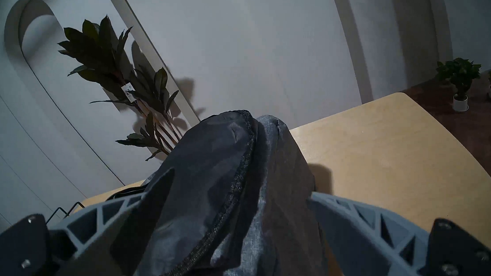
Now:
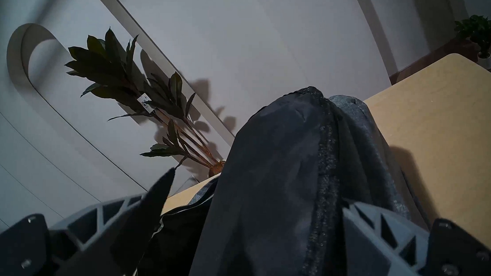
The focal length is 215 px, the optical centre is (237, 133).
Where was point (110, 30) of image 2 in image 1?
[106, 17]
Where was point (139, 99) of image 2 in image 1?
[123, 88]
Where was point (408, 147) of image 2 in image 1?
[330, 167]
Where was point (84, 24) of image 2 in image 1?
[83, 7]
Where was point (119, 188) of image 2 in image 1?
[90, 172]
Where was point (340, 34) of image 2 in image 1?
[322, 58]
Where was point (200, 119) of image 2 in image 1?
[179, 116]
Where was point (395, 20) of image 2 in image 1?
[378, 53]
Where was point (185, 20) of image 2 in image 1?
[180, 20]
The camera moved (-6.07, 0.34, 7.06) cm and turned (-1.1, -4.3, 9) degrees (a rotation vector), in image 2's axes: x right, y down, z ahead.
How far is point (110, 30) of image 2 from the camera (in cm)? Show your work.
Match in image 1: (106, 17)
Lens distortion: too large to triangulate
Depth ≈ 113.9 cm
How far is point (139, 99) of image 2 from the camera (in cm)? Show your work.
Match in image 1: (123, 88)
Lens distortion: small
With the camera's turn undone = (123, 88) rotated by (1.1, 4.3, -9) degrees = (137, 102)
Disparity in y = 102 − 99 = 3 px, too small to triangulate
Depth ≈ 140.8 cm
